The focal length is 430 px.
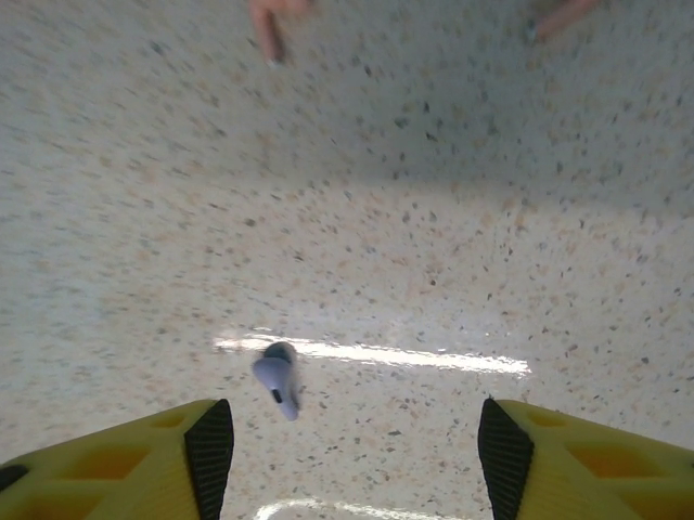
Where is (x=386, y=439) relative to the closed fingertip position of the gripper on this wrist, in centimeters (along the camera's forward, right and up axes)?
(9.5, 1.5, -4.3)

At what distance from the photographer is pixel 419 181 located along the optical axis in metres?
0.156

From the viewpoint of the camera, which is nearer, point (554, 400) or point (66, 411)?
point (554, 400)

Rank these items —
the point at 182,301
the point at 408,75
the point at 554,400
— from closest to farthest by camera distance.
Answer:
the point at 408,75 < the point at 554,400 < the point at 182,301

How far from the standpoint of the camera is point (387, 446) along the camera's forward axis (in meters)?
0.189

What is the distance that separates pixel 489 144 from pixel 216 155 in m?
0.104

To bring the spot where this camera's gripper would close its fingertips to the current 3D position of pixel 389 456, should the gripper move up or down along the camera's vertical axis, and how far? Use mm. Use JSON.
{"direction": "down", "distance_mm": 52}

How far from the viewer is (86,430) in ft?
0.727

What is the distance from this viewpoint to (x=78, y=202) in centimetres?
18.5

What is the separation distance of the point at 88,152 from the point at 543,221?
185 millimetres

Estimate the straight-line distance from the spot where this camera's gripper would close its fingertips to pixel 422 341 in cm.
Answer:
8.4

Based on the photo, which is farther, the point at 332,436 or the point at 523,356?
the point at 332,436

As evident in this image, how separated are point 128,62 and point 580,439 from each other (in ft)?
0.623

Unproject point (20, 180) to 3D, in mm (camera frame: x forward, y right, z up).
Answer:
(188, -147, 38)

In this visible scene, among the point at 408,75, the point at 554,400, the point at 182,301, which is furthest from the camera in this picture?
the point at 182,301

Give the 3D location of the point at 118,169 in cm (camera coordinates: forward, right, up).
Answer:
(17.7, -9.7, 4.0)

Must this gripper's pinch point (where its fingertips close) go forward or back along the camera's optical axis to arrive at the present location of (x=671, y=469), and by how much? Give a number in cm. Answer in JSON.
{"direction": "back", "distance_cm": 3.2}

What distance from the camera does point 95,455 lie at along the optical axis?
0.070 m

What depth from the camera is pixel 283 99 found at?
15.7 centimetres

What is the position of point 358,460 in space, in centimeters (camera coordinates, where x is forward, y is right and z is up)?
(19.4, 0.5, -9.0)

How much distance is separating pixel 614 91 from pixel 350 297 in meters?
0.116

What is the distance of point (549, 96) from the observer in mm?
140

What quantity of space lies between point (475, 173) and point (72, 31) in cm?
16.6

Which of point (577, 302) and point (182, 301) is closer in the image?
point (577, 302)

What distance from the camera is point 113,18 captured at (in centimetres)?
16.1

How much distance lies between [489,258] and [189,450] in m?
0.122

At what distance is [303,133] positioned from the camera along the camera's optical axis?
15.9 centimetres
